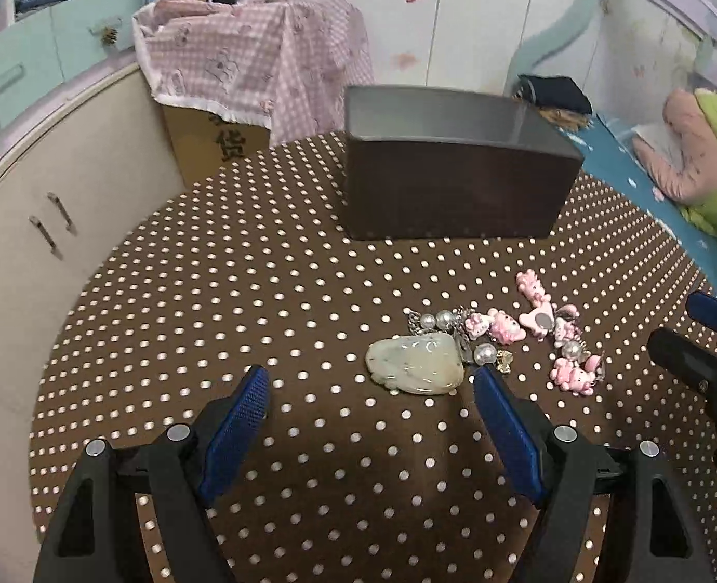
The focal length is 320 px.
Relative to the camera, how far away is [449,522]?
101 millimetres

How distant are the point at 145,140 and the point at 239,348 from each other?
0.905 metres

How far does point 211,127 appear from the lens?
0.774 metres

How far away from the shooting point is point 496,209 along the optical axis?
0.177 metres

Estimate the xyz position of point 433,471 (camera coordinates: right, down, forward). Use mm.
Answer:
(30, 74, 115)

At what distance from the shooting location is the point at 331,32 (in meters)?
0.806

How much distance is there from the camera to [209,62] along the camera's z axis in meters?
0.591

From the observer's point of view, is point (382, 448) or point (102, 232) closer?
point (382, 448)

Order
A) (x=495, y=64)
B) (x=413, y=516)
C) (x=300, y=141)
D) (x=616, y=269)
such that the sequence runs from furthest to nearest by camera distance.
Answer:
1. (x=495, y=64)
2. (x=300, y=141)
3. (x=616, y=269)
4. (x=413, y=516)

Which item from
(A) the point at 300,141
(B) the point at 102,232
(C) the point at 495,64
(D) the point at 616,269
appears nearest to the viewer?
(D) the point at 616,269

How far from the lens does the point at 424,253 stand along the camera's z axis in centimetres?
18.8

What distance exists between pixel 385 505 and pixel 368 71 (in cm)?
136.1

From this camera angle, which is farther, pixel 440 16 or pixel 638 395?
pixel 440 16

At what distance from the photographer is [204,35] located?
531mm

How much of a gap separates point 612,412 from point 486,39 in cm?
154.4

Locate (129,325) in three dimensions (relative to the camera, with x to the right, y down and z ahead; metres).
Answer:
(-0.137, 0.021, 0.155)

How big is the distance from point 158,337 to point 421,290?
14.9 cm

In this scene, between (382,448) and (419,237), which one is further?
(419,237)

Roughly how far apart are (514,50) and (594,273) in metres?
1.476

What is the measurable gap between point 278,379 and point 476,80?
5.189ft

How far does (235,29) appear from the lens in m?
0.523

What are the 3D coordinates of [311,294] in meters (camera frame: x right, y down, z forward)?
(-0.025, 0.002, 0.169)

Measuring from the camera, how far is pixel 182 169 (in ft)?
2.954
